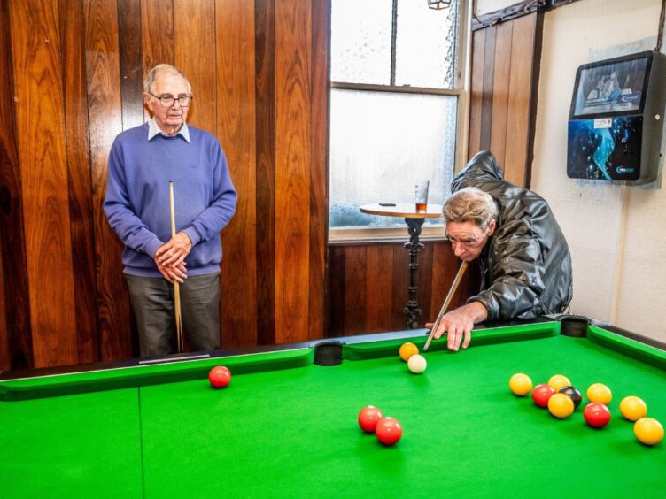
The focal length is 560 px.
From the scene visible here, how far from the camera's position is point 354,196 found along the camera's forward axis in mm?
3831

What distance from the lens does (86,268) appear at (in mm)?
2774

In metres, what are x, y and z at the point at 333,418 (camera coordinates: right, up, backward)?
(0.00, -0.36, -1.19)

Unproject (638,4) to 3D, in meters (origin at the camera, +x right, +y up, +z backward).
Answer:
(1.55, 1.24, -2.80)

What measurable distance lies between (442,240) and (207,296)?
1911 millimetres

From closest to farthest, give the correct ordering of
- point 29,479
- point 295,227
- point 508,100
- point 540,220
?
point 29,479, point 540,220, point 295,227, point 508,100

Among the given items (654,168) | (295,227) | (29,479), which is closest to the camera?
(29,479)

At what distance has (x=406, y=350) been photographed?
1542 millimetres

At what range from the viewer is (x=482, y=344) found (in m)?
1.70

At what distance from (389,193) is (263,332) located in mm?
1397

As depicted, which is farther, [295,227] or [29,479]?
[295,227]

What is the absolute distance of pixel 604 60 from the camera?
2865 millimetres

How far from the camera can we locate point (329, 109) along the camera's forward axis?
3121 mm

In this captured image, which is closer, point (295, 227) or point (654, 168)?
point (654, 168)

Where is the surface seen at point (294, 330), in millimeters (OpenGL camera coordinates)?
(-223, -471, -3231)

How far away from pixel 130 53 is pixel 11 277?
1219 millimetres

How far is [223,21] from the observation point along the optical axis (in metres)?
2.86

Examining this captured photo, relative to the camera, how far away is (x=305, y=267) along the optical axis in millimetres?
3205

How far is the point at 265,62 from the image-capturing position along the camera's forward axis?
2.97 m

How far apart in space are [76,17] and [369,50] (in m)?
1.89

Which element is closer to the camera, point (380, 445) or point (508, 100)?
point (380, 445)

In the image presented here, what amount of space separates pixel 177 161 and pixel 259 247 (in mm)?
791

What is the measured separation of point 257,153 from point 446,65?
1.87 meters
